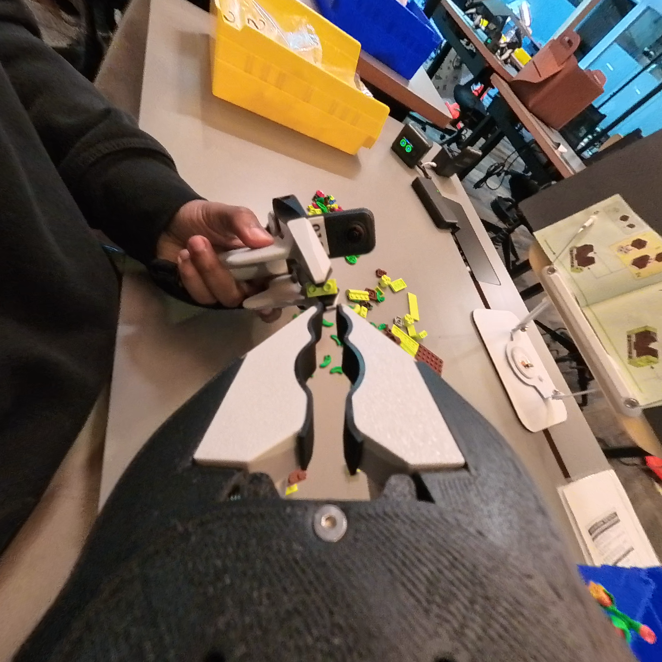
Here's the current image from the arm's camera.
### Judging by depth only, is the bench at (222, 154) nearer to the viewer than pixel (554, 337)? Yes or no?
yes

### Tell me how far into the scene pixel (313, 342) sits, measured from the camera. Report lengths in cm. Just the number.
10.3

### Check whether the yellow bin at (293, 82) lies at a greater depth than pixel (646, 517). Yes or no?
no

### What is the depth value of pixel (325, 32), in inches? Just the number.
20.5

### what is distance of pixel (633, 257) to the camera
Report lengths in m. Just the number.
0.354

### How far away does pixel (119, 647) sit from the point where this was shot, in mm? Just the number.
37

